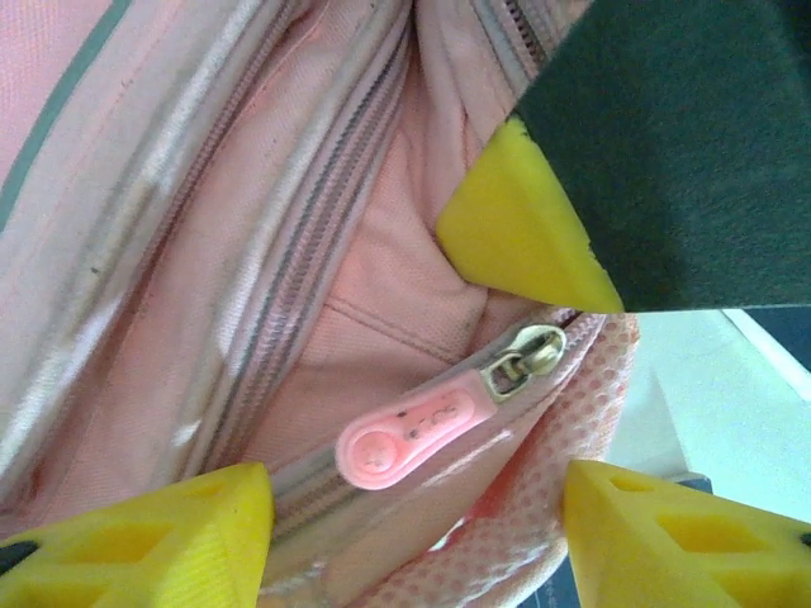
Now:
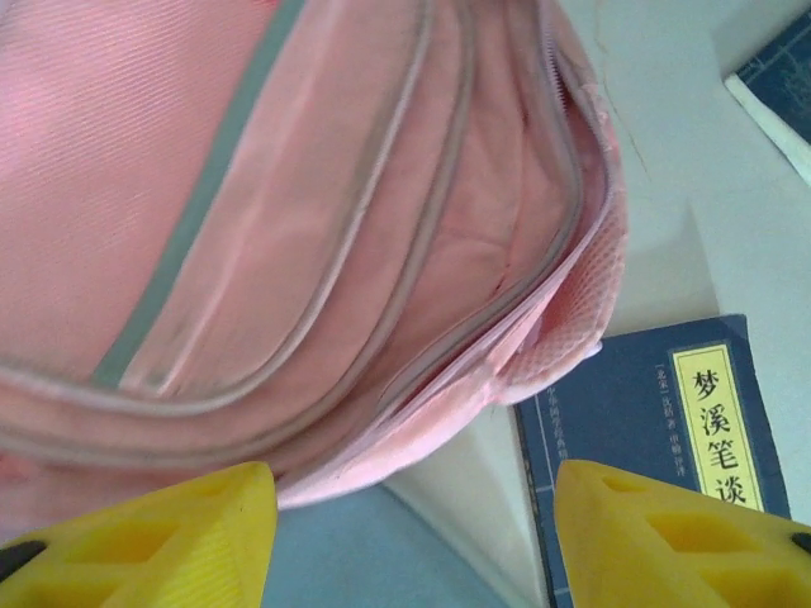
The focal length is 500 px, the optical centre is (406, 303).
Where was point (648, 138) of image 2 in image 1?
hidden
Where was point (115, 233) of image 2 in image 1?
hidden
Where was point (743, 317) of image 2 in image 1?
[707, 480]
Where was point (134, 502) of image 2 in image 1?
on the gripper
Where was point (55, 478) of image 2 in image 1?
out of view
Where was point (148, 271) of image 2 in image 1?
hidden
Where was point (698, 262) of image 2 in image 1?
[666, 426]
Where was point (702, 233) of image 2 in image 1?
[667, 399]
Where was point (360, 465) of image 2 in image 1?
out of view
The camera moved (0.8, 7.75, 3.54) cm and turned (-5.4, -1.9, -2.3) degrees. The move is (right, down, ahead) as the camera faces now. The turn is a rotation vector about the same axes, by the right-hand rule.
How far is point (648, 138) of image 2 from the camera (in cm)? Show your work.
In image 1: hidden, so can't triangulate
Depth ≈ 28.1 cm
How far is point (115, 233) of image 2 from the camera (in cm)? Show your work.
In image 1: hidden, so can't triangulate
Depth ≈ 17.2 cm
